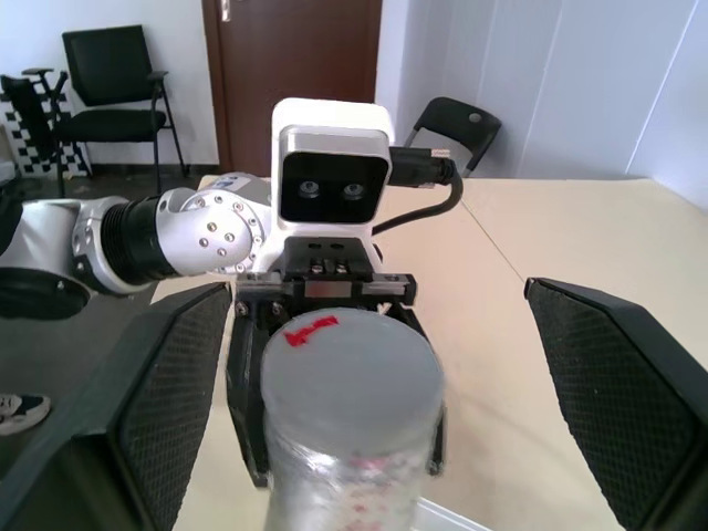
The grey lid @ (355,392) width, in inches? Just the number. 1.7
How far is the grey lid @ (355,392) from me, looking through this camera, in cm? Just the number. 10.1
